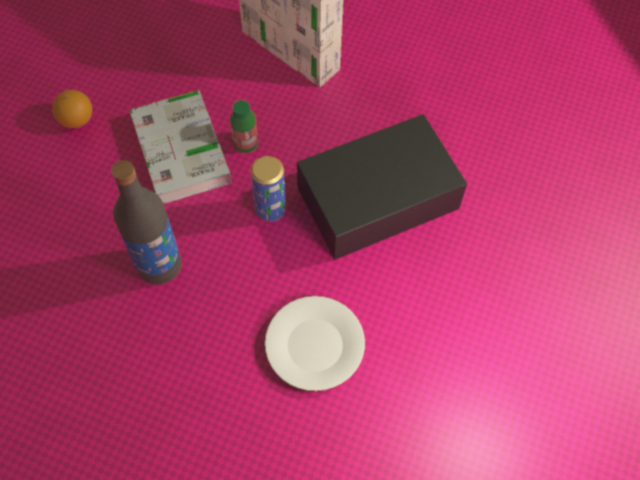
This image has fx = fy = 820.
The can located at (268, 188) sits 4.4 feet from the camera.
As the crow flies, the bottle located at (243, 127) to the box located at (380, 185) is 0.9 feet.
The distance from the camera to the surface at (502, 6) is 5.5 feet.
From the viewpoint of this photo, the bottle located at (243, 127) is 4.7 feet away.
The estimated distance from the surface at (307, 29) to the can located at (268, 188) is 1.0 feet.
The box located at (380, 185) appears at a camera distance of 4.5 feet.
